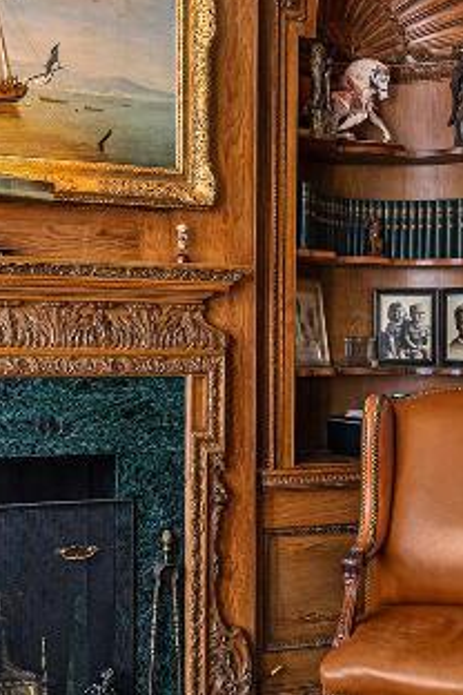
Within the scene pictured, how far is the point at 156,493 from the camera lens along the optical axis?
3249 millimetres

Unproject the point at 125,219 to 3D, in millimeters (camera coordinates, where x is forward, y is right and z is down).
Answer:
(3226, -315, -381)

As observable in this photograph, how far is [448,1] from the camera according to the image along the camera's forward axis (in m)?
4.09

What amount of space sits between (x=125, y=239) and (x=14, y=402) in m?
0.59

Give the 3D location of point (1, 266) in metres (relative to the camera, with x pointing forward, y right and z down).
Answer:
(2.90, -0.62, -0.22)

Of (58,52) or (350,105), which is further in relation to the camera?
(350,105)

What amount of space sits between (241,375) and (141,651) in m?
0.87

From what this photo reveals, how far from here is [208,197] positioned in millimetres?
3305

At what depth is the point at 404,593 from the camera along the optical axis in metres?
3.27

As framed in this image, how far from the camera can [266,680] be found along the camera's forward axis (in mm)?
3491

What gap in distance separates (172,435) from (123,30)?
1.21 meters

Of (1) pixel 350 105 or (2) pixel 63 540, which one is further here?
(1) pixel 350 105

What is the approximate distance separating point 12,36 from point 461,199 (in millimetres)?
1802

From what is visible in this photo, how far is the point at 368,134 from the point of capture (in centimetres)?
406

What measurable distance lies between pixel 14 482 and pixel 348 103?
1868mm

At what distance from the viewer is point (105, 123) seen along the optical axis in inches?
124

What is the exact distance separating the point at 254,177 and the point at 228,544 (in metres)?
1.14

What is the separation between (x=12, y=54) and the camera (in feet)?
9.93

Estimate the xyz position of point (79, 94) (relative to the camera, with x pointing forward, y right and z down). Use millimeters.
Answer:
(3126, -442, -733)

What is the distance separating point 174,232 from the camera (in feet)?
10.8
